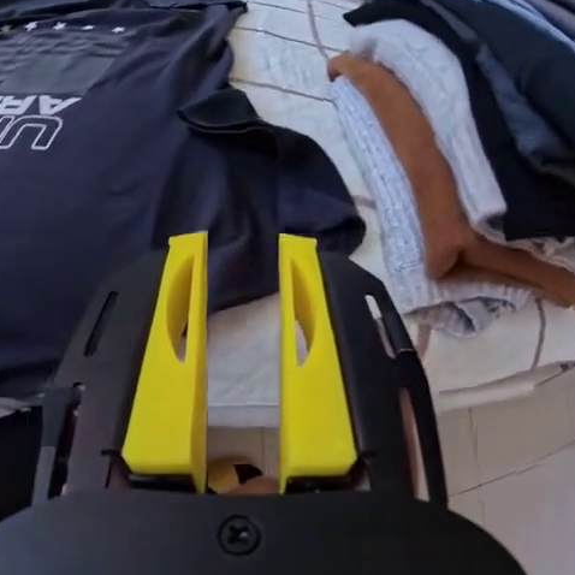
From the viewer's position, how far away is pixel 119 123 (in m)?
0.261

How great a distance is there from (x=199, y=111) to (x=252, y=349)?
0.693 feet

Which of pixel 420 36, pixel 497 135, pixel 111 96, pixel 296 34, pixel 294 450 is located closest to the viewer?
pixel 294 450

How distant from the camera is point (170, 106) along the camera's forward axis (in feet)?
0.940

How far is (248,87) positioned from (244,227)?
0.763 ft

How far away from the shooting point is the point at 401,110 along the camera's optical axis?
26.0 cm

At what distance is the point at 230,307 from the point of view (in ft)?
0.732

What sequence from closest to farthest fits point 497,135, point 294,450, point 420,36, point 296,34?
point 294,450
point 497,135
point 420,36
point 296,34

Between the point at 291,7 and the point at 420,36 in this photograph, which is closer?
the point at 420,36

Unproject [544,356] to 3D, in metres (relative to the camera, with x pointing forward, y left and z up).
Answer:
(0.329, -0.303, -0.080)

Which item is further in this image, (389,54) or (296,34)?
(296,34)

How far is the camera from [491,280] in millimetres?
248

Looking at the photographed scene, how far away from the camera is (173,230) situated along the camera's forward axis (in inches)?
8.95

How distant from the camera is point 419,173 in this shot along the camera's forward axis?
0.242 meters

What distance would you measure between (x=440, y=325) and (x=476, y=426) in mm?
935

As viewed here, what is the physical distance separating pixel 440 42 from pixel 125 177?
0.913 feet

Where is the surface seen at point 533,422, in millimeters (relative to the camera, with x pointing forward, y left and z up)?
(1037, -944, -505)

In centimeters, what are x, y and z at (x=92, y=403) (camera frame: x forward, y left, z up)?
(6.3, 4.2, -2.6)

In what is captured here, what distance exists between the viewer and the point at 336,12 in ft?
2.090

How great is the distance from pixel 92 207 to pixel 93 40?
31.6 cm

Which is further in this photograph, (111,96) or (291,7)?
(291,7)

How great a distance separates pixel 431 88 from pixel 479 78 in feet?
0.134

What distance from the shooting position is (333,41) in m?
0.518
